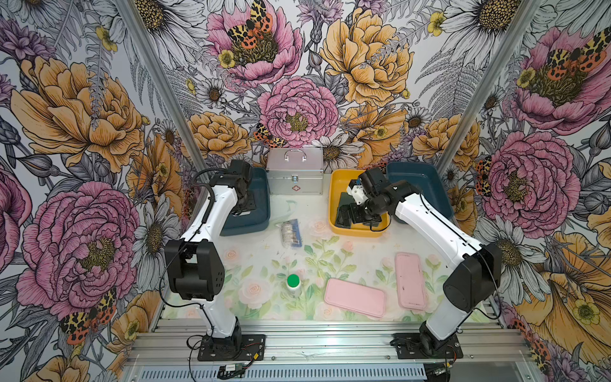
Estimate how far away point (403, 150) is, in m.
1.170
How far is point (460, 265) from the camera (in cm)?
44.9
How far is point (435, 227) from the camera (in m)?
0.510
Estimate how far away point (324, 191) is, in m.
1.170
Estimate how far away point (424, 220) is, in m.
0.528
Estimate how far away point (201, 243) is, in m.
0.485
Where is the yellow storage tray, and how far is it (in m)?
(337, 183), 1.181 m
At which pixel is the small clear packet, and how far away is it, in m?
(291, 236), 0.984 m
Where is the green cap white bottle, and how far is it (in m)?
(293, 282), 0.791 m
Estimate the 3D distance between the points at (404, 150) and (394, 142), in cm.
7.8
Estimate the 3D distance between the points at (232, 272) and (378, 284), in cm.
54.5
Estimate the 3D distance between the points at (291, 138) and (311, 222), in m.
0.393
